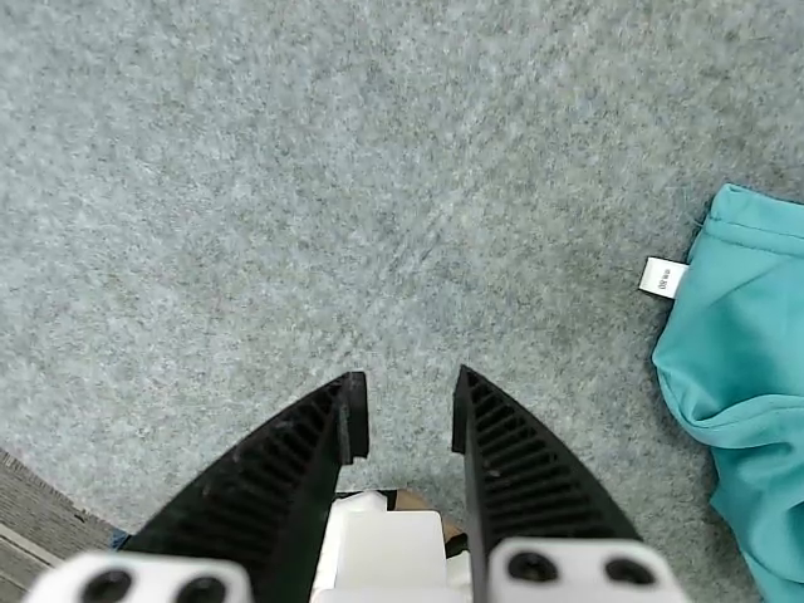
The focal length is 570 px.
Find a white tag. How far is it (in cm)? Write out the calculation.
Pixel: (662, 278)
Opposite edges: (657, 294), (667, 261)
Size in pixels = √((667 − 657)² + (294 − 261)²) = 34 px
Actual size ≈ 1.4 cm
Distance = focal length × actual size ÷ size in pixels = 570 × 1.4 ÷ 34 = 23.5 cm
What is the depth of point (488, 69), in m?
0.215
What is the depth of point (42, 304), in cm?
24.4
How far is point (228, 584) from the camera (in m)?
0.071
